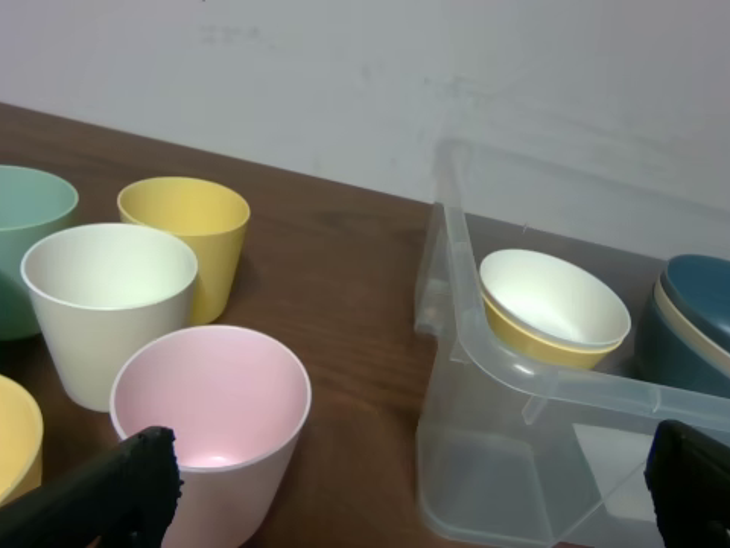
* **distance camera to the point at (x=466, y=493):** 9.5 in
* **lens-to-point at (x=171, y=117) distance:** 23.0 in
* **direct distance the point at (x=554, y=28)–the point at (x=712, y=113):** 8.4 in
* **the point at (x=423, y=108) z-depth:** 21.8 in
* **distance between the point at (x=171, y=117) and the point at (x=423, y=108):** 11.4 in
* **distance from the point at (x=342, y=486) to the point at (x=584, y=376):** 6.1 in
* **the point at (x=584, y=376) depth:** 7.0 in
